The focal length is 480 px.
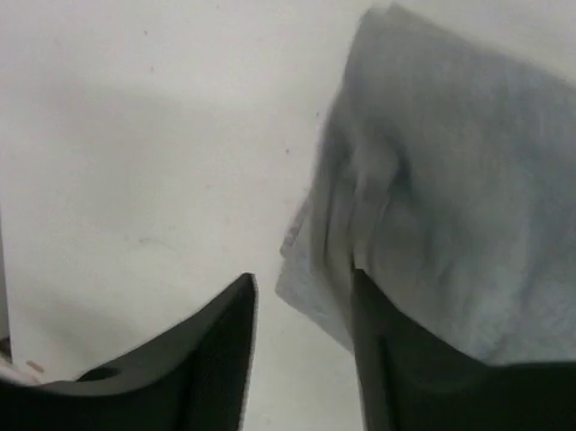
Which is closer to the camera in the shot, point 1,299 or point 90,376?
point 90,376

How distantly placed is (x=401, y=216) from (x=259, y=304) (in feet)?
0.390

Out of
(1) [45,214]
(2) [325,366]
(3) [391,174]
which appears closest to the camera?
(3) [391,174]

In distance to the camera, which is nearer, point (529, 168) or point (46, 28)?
point (529, 168)

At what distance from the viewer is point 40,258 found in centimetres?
45.3

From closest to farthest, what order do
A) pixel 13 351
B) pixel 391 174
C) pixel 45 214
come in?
pixel 391 174 → pixel 45 214 → pixel 13 351

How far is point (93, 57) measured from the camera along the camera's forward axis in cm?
35.4

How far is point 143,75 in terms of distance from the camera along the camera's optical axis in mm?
328

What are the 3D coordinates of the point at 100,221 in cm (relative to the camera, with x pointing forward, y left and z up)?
(38.8, 15.0, -0.5)

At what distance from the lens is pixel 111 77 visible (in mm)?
347

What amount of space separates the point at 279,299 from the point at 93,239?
0.615 ft

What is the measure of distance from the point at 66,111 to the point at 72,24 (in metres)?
0.066

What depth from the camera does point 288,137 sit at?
0.271m

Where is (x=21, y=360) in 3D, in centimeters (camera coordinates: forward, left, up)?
(51.8, 28.5, -15.6)

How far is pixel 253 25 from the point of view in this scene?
0.270m

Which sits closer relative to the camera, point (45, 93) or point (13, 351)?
point (45, 93)

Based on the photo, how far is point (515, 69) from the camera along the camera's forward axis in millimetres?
197

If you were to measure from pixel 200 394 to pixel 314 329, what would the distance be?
0.689 feet

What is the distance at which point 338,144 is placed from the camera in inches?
9.92

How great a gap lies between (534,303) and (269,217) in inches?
6.01

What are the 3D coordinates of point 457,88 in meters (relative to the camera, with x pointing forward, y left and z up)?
(0.212, -0.078, 0.058)

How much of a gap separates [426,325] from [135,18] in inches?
10.60

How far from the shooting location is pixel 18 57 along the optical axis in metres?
0.409
